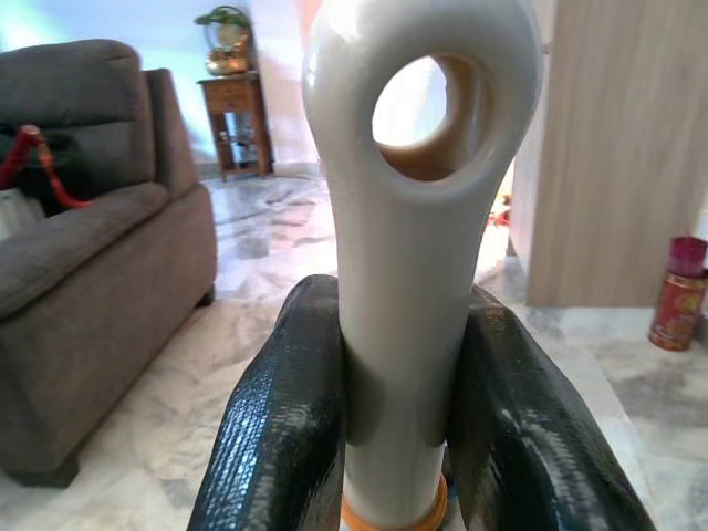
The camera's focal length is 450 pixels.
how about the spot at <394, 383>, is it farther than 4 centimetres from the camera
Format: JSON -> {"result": true}
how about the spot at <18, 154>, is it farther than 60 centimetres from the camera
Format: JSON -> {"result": true}
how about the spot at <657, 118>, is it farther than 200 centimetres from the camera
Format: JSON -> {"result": false}
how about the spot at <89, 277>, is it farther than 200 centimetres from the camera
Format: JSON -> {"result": false}
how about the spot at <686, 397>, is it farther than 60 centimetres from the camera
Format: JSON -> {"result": true}
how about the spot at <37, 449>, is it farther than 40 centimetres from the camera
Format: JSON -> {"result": true}
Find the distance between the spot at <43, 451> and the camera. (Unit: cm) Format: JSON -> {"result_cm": 92.7}
